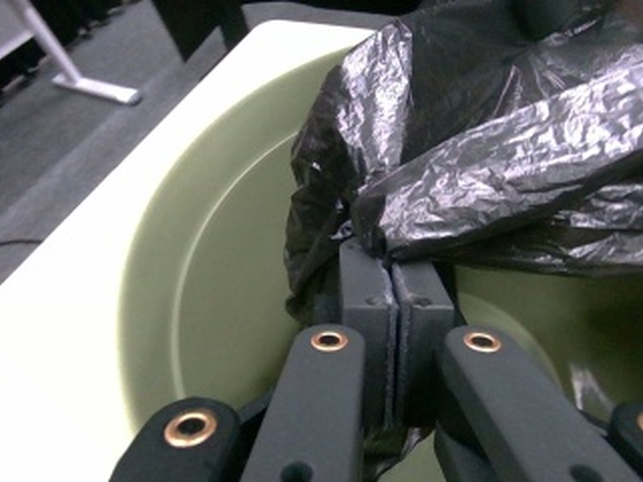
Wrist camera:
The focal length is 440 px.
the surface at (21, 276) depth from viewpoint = 41.9 centimeters.
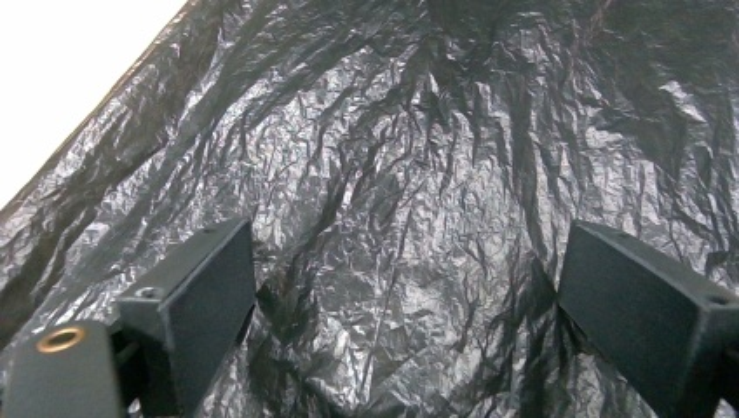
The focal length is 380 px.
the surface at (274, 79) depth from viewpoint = 14.1 centimeters.
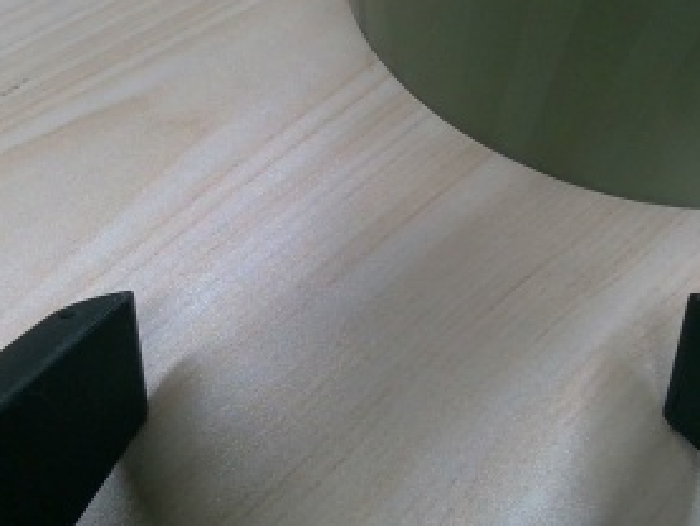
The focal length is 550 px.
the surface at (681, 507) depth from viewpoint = 9.1 centimeters.
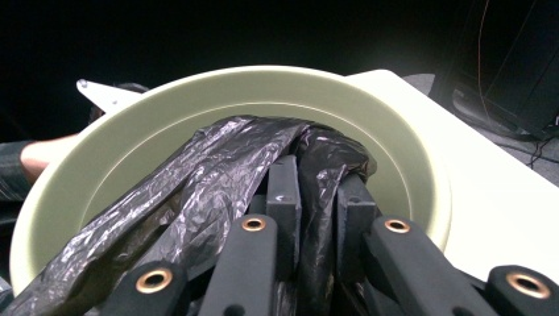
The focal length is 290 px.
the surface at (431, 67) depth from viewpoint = 155.6 centimeters.
